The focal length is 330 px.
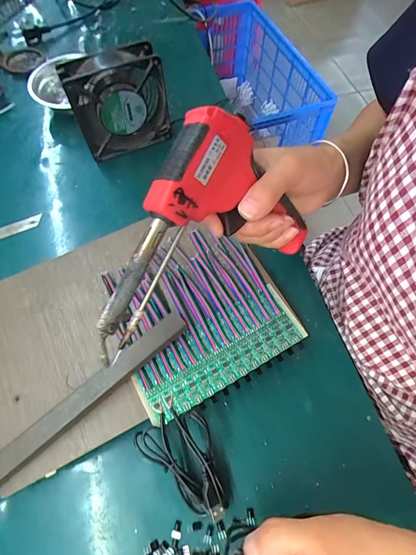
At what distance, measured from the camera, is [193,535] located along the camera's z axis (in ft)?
0.922

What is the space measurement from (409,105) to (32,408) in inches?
15.54

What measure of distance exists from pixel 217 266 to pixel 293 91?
1.076m

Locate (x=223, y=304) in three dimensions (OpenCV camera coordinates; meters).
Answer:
(0.016, 0.027, 0.340)

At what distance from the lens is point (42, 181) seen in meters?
0.467

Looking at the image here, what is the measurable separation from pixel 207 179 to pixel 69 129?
372 millimetres

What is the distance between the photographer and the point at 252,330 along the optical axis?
0.327 metres

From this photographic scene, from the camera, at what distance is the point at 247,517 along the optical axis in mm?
284

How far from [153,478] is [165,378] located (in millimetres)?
89

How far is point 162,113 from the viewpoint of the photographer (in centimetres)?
45.7

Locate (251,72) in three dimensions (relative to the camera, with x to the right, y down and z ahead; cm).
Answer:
(18.0, -84.2, 135.9)

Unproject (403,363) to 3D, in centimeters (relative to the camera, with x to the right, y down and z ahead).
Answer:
(18.3, 8.0, 31.0)

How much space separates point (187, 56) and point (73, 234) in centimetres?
55.4

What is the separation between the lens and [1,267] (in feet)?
1.307

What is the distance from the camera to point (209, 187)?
232 millimetres

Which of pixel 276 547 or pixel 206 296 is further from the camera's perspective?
pixel 206 296

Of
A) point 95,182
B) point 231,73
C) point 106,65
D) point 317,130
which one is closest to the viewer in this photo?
point 106,65

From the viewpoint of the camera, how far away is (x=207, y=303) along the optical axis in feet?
1.103

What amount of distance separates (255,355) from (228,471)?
0.351 feet

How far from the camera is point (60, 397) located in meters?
0.304

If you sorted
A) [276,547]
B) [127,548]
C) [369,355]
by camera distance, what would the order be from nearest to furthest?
[276,547] → [127,548] → [369,355]

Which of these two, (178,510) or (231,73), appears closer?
(178,510)

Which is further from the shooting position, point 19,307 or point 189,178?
point 19,307
